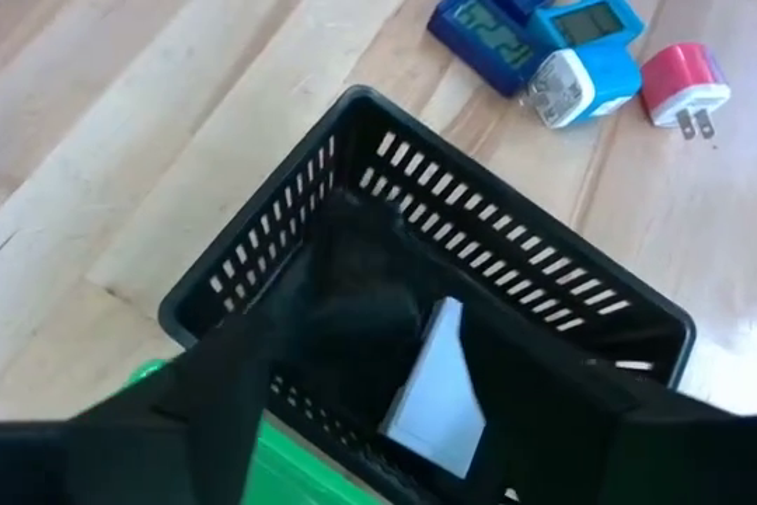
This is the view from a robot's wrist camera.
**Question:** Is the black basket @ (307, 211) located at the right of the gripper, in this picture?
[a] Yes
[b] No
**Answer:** b

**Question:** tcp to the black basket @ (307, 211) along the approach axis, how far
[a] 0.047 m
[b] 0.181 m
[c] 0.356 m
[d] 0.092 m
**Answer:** d

